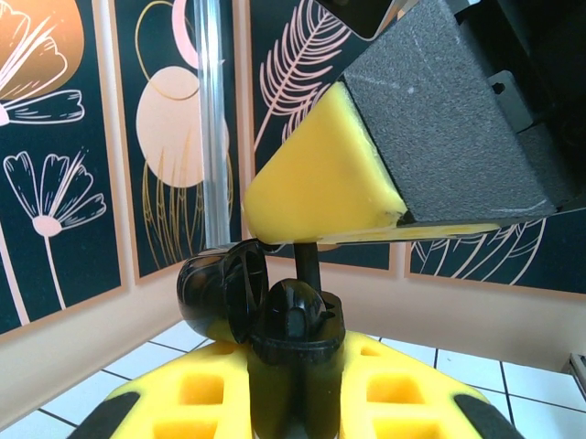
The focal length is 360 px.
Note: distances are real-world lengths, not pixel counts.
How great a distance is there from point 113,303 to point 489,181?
2.272 ft

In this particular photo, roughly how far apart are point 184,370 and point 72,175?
0.596m

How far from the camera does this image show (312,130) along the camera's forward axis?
8.1 cm

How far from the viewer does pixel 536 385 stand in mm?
540

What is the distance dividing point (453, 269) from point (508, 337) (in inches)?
6.13

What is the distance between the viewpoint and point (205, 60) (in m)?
0.801

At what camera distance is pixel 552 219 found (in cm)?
60.3

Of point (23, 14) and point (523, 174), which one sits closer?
point (523, 174)

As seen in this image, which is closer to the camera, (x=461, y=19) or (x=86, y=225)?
(x=461, y=19)

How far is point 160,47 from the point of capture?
704mm

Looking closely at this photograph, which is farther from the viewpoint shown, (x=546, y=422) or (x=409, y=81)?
(x=546, y=422)

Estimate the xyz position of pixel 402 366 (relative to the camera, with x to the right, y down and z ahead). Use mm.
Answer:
(22, 29, 72)

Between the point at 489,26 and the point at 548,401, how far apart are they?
60.5cm

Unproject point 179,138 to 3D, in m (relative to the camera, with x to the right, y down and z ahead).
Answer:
(-0.237, -0.177, 0.769)

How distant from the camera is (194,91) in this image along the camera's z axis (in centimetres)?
80.1

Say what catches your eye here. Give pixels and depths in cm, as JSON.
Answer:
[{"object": "black charging case", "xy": [292, 392], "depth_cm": 7.0}, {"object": "thin black stem", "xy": [307, 259], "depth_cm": 9.8}]

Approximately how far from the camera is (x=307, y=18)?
2.354 feet

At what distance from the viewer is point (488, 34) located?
91 millimetres
